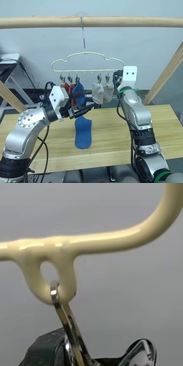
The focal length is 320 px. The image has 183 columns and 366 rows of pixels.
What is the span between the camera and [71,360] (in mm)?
94

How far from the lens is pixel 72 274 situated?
0.093m

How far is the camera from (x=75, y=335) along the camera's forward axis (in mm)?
98

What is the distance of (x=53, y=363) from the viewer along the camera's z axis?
3.03 inches

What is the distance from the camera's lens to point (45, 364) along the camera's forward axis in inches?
2.99
